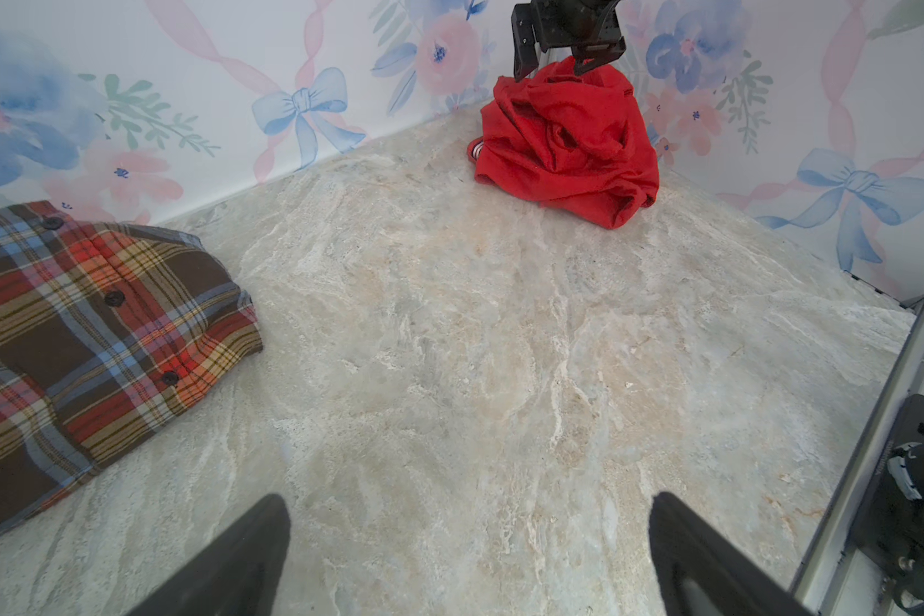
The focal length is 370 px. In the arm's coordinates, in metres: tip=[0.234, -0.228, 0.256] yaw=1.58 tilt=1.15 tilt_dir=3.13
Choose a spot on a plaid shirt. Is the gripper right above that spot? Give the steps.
Plaid shirt: pixel (98, 319)
Going straight down, the gripper lands at: (452, 587)
Error right in the image: about -0.295 m
Error up in the image: about 0.162 m
Image right, in the arm's axes = (cos(yaw), sin(yaw)) = (cos(1.58), sin(1.58)) = (-0.009, 1.000)
Image up, in the arm's axes = (-sin(yaw), cos(yaw)) = (-1.000, -0.009)
Move = error right * image right + error up * image up = -0.295 * (-0.009, 1.000) + 0.162 * (-1.000, -0.009) = (-0.159, -0.296) m
New position = tip + move = (0.234, -0.228) + (-0.159, -0.296) = (0.075, -0.524) m
Distance to move = sqrt((-0.159)^2 + (-0.296)^2) = 0.336 m
Lined up (within 0.02 m)? 0.336 >= 0.02, so no
